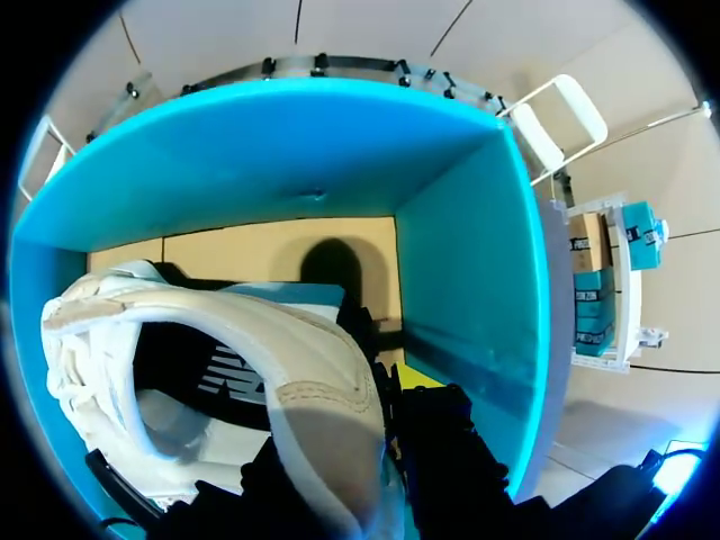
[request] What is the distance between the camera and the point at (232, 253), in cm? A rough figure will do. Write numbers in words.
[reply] Sixteen centimetres
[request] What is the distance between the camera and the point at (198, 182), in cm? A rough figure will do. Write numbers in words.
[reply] Nine centimetres
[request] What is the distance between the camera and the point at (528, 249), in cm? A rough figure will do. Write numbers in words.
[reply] Seven centimetres
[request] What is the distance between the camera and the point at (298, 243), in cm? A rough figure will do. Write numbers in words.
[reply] Eighteen centimetres
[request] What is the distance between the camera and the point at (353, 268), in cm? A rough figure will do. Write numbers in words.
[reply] Nineteen centimetres
